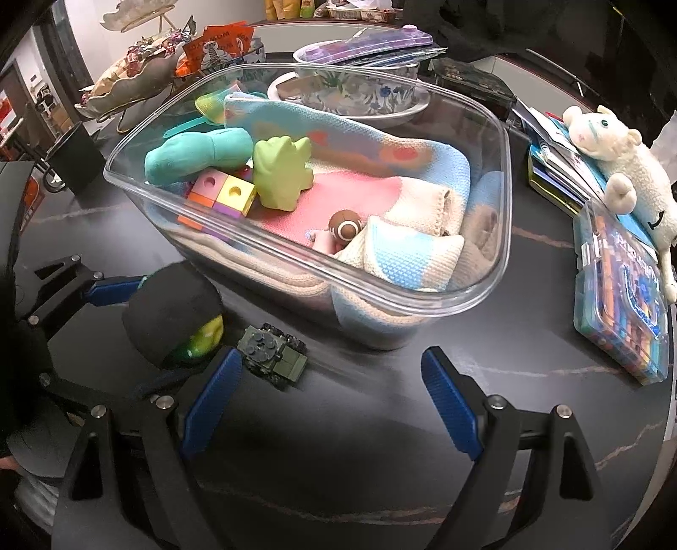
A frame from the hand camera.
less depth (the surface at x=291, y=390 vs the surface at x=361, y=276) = the surface at x=361, y=276
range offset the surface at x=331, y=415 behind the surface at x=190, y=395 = 6.3 cm
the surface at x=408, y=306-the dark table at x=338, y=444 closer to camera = the surface at x=408, y=306
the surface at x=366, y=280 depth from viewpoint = 8.1 cm
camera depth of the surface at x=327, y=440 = 12.8 cm
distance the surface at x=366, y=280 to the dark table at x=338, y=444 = 10.6 cm
